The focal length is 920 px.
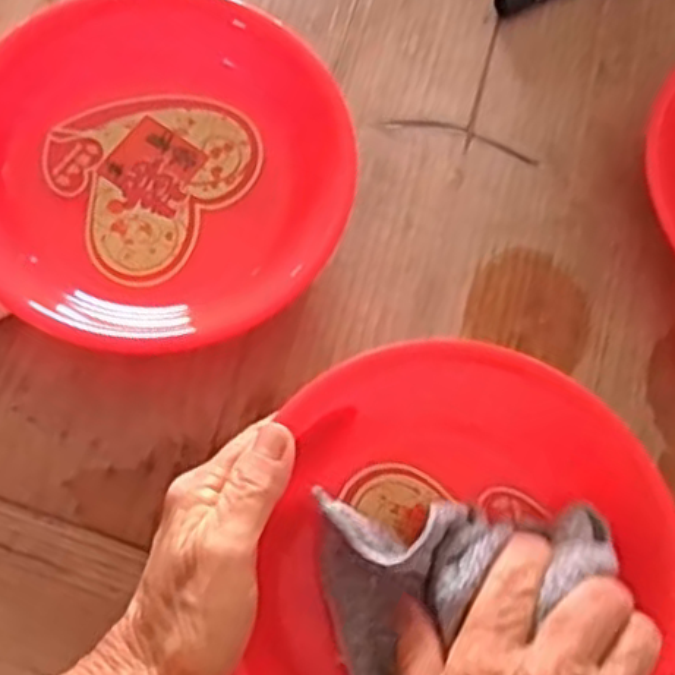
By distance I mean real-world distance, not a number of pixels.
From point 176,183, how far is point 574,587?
25.8cm

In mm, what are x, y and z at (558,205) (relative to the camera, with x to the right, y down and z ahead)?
(114, -69, 479)

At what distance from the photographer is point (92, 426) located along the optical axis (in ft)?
1.379

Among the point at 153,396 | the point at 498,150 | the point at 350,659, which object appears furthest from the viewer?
the point at 498,150

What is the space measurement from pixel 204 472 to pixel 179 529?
2.9 centimetres

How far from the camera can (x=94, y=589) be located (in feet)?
1.330

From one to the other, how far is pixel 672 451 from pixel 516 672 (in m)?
0.154

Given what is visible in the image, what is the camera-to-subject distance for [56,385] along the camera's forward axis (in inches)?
16.70

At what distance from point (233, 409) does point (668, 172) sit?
249 millimetres

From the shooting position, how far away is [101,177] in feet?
1.480

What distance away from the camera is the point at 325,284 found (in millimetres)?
454

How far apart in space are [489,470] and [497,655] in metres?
0.085

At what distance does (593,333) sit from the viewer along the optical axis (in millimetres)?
459

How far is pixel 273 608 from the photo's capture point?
380mm

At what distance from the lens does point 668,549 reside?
39.8 centimetres

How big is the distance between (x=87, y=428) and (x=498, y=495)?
0.187 m

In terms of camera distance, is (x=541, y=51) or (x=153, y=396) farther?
(x=541, y=51)

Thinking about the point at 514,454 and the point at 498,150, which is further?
the point at 498,150

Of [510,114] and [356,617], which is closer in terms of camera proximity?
[356,617]

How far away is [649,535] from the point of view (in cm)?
39.9

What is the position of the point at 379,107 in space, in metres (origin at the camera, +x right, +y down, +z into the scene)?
(0.023, -0.124, 0.488)

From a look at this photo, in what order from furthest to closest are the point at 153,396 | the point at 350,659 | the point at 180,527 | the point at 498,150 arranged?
the point at 498,150, the point at 153,396, the point at 350,659, the point at 180,527

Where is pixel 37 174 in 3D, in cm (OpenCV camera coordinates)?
(-14.8, -8.0, 43.7)
